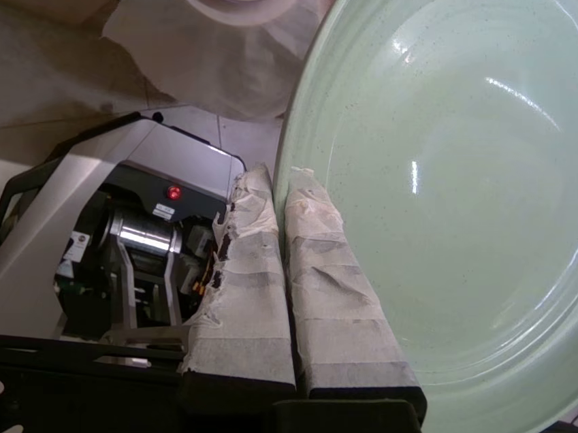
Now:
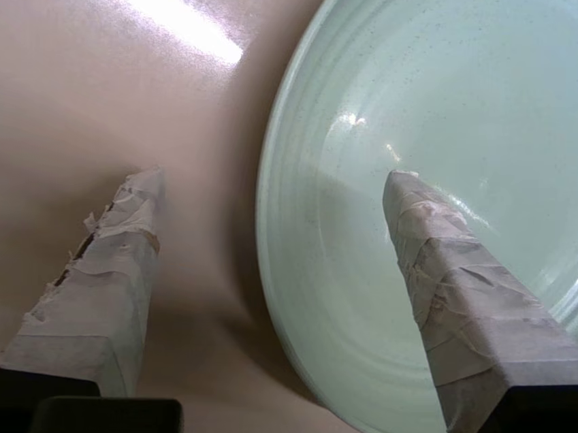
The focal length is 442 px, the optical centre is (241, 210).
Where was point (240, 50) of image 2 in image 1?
out of view
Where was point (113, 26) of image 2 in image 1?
out of view
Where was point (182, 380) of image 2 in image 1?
out of view
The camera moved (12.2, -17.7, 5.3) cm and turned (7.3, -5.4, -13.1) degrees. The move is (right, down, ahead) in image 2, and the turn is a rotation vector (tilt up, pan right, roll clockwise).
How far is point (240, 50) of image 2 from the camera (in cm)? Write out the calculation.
In image 1: out of view, so can't triangulate
Depth by eye: about 13.5 cm
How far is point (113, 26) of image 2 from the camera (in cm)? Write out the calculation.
In image 1: out of view, so can't triangulate
Depth by eye: about 12.1 cm
